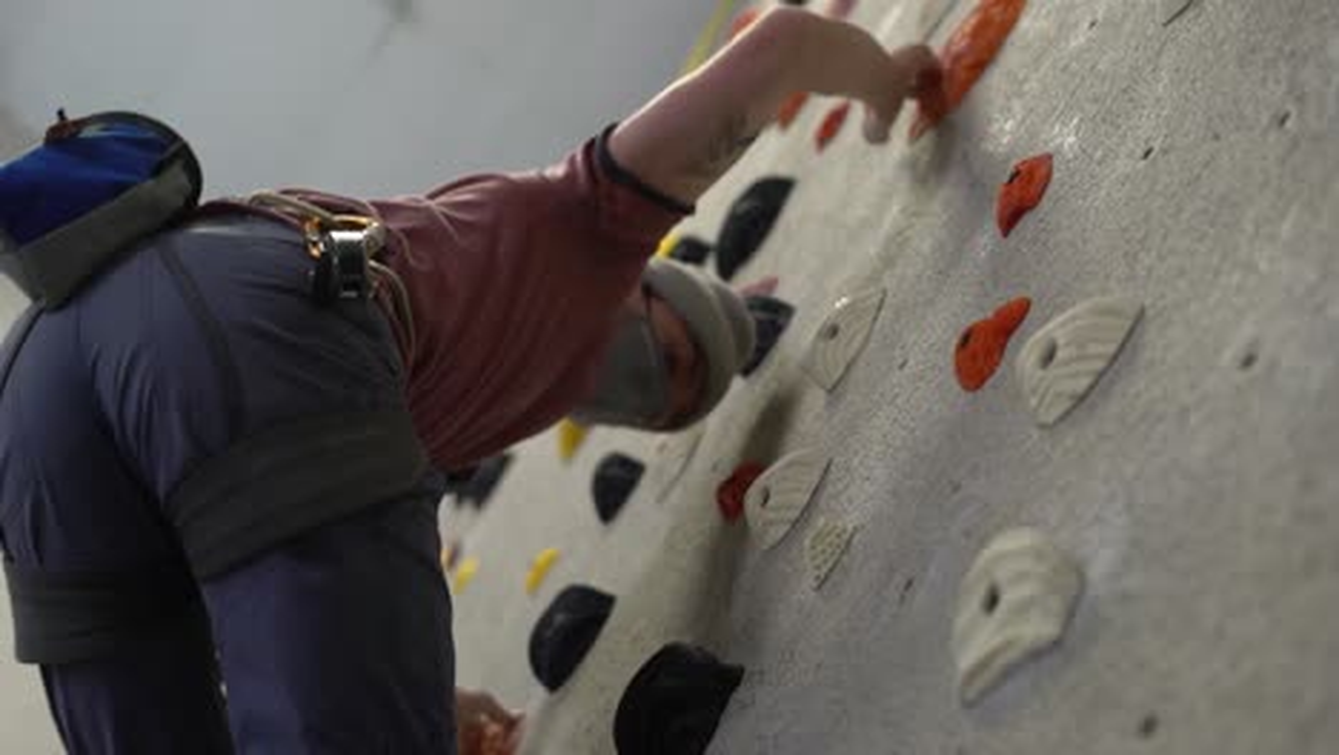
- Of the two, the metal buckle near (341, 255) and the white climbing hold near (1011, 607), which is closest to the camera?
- The white climbing hold is closer to the camera.
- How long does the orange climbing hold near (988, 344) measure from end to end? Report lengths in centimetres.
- 10.8 centimetres or so.
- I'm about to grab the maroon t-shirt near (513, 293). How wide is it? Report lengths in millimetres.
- My estimate is 436 millimetres.
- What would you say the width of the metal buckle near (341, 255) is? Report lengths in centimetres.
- I'd estimate 6.5 centimetres.
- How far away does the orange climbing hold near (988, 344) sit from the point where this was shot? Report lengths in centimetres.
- Around 209.6 centimetres.
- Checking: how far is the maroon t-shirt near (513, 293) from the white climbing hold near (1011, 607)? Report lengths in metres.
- It comes to 0.877 metres.
